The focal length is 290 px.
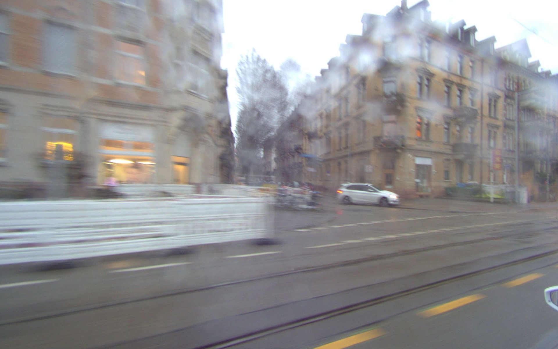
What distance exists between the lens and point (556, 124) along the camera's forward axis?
44.7 metres

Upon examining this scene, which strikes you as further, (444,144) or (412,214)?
(444,144)

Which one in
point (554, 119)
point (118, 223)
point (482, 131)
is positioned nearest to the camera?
point (118, 223)

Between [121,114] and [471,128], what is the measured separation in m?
34.2

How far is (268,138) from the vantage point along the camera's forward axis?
16.5 metres

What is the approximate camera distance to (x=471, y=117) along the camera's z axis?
2970 cm

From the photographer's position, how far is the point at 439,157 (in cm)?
2881

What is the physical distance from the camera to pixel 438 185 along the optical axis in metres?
28.7

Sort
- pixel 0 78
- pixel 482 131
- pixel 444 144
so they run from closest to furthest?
pixel 0 78
pixel 444 144
pixel 482 131

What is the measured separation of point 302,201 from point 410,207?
285 inches

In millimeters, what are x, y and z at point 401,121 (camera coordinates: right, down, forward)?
(10821, -4806, 25789)

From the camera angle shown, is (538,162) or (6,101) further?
(538,162)

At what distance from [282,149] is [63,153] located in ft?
32.4

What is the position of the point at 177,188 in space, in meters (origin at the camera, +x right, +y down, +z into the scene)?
(-2.69, 0.31, 7.44)

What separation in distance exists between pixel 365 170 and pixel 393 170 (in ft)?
9.93

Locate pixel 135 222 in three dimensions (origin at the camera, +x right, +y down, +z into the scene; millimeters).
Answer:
(-3210, 971, 6317)

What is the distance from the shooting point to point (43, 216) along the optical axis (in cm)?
500

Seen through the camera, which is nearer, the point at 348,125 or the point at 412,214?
the point at 412,214

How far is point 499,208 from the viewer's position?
18.6 meters

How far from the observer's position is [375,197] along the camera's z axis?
20.2m

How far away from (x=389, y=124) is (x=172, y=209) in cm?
2919

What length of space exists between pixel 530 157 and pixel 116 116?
147 feet

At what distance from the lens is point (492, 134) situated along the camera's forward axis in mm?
34285
